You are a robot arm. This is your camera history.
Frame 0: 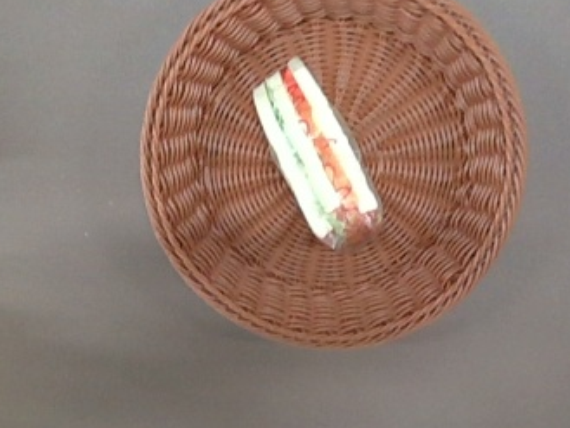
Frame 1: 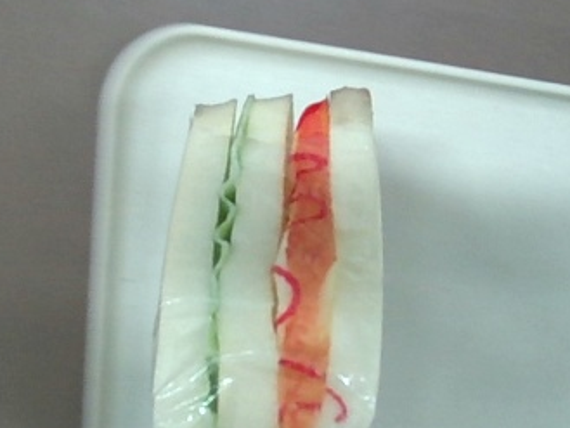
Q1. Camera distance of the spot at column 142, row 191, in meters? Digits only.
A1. 0.267

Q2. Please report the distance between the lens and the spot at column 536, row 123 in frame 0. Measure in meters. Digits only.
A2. 0.554

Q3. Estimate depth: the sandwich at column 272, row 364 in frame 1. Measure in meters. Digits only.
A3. 0.124

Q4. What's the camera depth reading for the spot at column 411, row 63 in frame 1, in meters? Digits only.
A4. 0.249

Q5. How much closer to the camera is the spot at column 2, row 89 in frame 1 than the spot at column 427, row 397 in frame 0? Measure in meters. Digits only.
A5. 0.333

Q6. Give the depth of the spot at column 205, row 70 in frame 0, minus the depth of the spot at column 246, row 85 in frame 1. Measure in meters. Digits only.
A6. 0.273

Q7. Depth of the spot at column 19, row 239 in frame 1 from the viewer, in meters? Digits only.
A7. 0.281

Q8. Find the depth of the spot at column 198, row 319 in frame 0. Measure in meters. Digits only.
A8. 0.599

